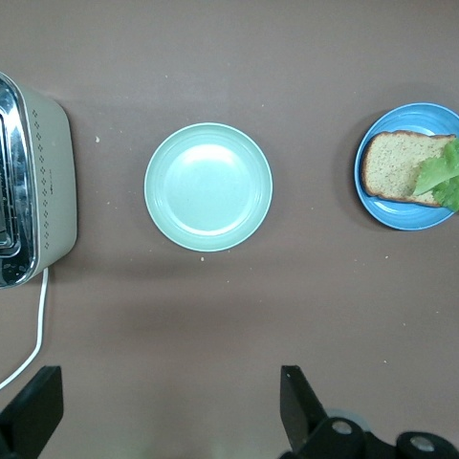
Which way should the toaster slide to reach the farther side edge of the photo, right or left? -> Right
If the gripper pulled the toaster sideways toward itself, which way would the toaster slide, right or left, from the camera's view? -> Right
